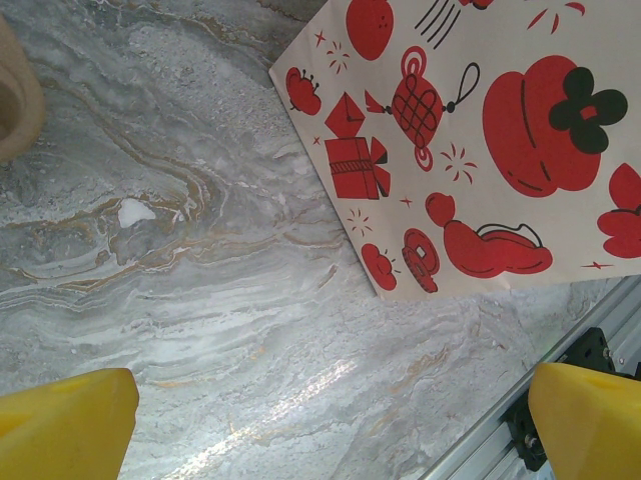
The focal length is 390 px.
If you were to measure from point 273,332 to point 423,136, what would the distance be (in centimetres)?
17.2

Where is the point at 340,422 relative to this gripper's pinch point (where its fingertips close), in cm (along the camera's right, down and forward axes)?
(1.0, 10.8, 21.5)

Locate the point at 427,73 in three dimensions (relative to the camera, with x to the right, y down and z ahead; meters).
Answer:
(0.052, -0.085, 0.198)

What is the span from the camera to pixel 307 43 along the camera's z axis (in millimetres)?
258

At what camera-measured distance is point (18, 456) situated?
61mm

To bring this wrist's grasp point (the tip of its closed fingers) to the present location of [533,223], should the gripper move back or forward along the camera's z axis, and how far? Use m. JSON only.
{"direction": "forward", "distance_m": 0.096}

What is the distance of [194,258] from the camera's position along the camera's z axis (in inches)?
10.54

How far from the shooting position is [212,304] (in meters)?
0.27

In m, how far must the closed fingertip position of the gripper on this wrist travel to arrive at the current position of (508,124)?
0.15

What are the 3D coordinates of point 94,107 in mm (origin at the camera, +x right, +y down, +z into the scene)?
(-147, -85, 248)

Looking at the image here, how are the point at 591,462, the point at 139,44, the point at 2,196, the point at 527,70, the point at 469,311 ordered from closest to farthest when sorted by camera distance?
the point at 591,462
the point at 527,70
the point at 2,196
the point at 139,44
the point at 469,311

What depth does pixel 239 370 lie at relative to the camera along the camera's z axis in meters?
0.27

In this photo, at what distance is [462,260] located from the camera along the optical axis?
23.7 centimetres

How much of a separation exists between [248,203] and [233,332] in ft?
0.31

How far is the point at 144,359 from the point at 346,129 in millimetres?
199

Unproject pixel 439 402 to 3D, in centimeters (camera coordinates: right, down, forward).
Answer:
(10.5, 14.9, 35.9)

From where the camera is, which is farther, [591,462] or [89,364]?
[89,364]

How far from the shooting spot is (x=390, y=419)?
33.1 cm

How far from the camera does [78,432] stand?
74 millimetres

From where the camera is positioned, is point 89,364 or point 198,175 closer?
point 89,364

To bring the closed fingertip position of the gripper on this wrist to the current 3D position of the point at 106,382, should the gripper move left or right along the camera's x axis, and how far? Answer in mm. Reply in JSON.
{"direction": "left", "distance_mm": 48}

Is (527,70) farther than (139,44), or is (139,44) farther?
(139,44)

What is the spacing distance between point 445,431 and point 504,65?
31.8 cm

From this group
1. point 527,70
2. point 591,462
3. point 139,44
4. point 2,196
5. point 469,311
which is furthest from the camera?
point 469,311

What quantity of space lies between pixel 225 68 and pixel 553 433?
0.977 ft

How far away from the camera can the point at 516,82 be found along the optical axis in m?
0.17

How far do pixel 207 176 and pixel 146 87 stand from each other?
71mm
